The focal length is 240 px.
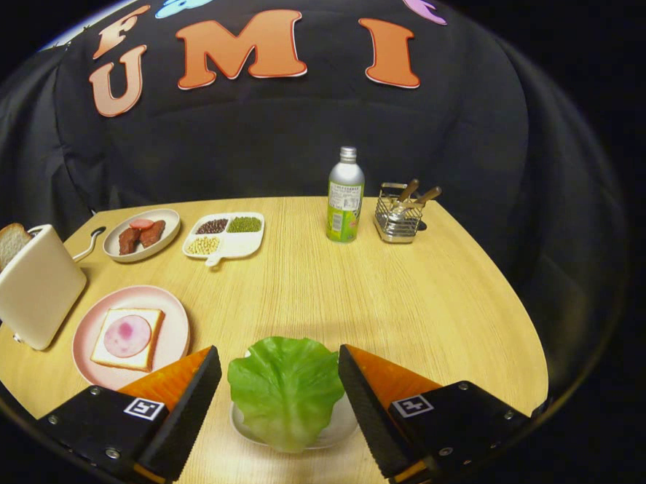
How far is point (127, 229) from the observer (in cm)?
43.5

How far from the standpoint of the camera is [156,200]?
71.8 centimetres

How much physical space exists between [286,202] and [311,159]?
0.17 meters

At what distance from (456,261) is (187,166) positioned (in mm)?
788

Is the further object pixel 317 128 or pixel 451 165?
pixel 451 165

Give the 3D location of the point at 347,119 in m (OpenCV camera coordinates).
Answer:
(0.082, -0.379, 0.570)

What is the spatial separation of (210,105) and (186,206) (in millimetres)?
351

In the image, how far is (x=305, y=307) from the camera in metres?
0.33

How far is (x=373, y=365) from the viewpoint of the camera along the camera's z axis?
4.45 inches

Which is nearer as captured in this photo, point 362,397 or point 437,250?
point 362,397

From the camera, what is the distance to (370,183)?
27.47 inches

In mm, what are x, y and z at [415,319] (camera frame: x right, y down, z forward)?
(138, 125, 312)

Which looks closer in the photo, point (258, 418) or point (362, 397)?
point (362, 397)

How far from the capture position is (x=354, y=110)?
0.55m

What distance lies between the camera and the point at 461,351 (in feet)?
0.85

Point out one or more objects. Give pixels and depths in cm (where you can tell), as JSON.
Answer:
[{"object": "toaster", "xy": [34, 288]}, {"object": "pink plate", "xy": [172, 332], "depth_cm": 24.6}, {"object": "leafy greens", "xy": [285, 390]}, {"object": "bread slice", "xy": [8, 244]}, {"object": "small white tray", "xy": [343, 426], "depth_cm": 16.9}]

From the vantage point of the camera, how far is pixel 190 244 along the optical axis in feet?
1.35

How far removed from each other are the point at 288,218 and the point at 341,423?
0.46 m
